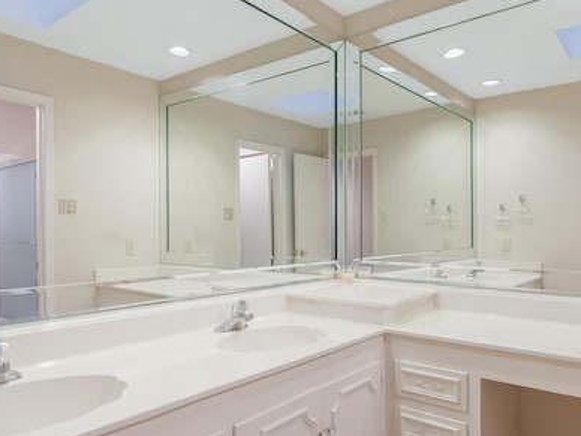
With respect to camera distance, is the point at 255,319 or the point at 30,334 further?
the point at 255,319

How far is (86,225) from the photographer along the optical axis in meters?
1.47

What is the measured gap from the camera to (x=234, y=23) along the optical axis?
2.10 meters

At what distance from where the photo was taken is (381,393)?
5.59 feet

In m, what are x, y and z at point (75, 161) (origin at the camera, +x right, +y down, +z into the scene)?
(-0.70, -0.18, 1.46)

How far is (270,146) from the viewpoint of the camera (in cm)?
236

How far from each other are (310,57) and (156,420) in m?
2.05

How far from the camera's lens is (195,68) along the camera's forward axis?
1.91 meters

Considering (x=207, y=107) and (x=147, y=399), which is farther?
(x=207, y=107)

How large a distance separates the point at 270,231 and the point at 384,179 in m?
0.73

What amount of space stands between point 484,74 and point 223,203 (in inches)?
55.1

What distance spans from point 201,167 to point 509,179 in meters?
1.41

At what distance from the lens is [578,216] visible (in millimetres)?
1858

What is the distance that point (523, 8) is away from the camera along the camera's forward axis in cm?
203

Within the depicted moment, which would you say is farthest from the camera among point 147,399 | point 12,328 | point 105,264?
point 105,264

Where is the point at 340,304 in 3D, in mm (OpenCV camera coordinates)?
(217, 379, 1930)

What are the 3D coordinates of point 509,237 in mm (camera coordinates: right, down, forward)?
(1006, 91, 2044)

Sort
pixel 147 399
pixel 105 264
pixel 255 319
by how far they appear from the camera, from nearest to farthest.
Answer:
1. pixel 147 399
2. pixel 105 264
3. pixel 255 319

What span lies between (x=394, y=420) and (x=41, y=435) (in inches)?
51.5

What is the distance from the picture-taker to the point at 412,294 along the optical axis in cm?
206

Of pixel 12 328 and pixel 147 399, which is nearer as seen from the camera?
pixel 147 399

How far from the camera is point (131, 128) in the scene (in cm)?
163

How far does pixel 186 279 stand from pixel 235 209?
518mm
